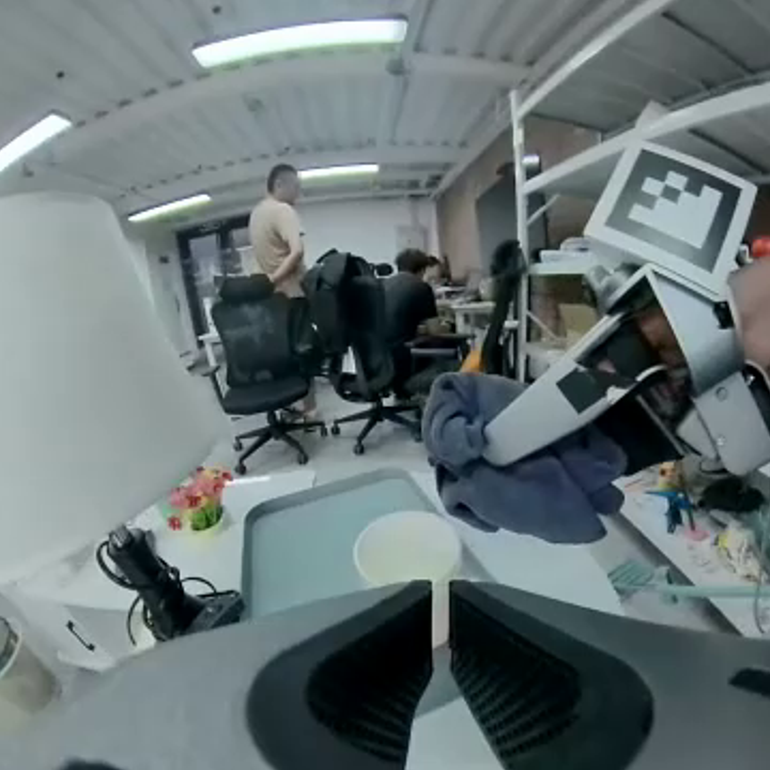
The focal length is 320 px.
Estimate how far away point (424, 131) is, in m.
2.968
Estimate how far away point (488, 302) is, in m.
2.837
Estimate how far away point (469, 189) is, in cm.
347.2
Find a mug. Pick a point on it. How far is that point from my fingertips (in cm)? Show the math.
Where the fingertips would meet: pixel (455, 573), depth ≈ 11.0 cm
Mug: pixel (409, 546), depth ≈ 24.2 cm
Forward = object depth − fingertip depth = 24.2 − 11.0 = 13.2 cm
Right of the fingertips ≈ -2.7 cm
Down from the fingertips ≈ 4.1 cm
Total distance = √(forward² + right² + down²) = √(13.2² + (-2.7)² + 4.1²) = 14.1 cm
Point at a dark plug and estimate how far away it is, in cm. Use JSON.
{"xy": [157, 587], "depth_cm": 19.6}
